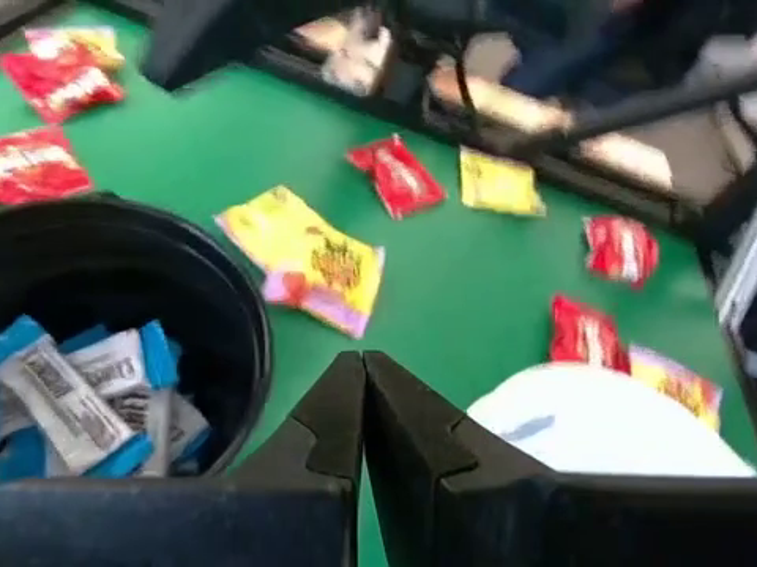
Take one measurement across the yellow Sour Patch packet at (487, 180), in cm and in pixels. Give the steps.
Real size ≈ 7.7 cm
Endpoints: (461, 176), (534, 188)
Apparent size = √((534 - 461)² + (188 - 176)²) = 74 px
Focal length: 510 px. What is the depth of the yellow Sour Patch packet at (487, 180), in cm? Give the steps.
Distance = focal length · real size / apparent size = 510 · 7.7 / 74 = 53.1 cm
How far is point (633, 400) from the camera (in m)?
0.24
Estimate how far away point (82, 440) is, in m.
0.22
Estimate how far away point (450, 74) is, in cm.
59.8
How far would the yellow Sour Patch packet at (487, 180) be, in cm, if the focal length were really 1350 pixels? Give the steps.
Distance = focal length · real size / apparent size = 1350 · 7.7 / 74 = 140.5 cm
